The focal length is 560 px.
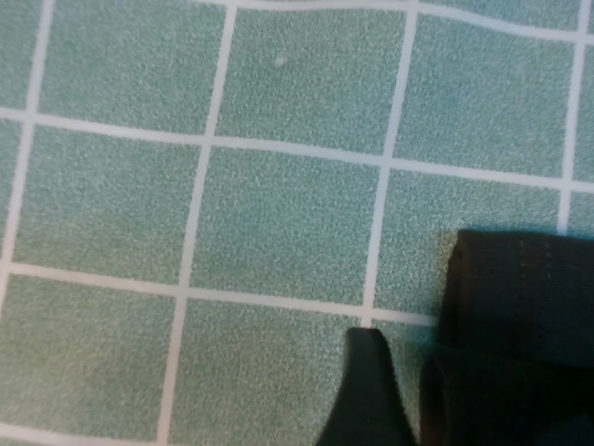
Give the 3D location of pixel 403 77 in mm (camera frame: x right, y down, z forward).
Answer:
(27, -37, 143)

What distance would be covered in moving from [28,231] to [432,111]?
0.106 meters

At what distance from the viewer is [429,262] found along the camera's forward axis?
0.141 m

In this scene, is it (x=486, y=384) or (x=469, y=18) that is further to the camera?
(x=469, y=18)

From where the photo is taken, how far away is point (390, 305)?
14.0 cm

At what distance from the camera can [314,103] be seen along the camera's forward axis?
14.2 centimetres

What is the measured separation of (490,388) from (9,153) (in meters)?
0.127

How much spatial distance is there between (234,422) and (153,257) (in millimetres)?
45

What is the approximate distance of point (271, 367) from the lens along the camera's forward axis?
5.41 inches

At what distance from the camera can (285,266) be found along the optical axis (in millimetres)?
139

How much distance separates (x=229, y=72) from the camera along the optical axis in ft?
0.471

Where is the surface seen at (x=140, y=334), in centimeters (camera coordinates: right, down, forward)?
(-3.9, 2.8, 13.7)

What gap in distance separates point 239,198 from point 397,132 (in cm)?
4.3

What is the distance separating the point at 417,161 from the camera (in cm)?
14.3

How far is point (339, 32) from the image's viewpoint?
0.144m

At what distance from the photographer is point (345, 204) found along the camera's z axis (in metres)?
0.141

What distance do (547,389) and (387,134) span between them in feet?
0.226

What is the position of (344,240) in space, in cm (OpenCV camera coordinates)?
(1.2, 0.4, 14.1)

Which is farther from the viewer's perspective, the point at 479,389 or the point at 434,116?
the point at 434,116

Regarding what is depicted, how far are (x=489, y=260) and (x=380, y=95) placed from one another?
49 mm
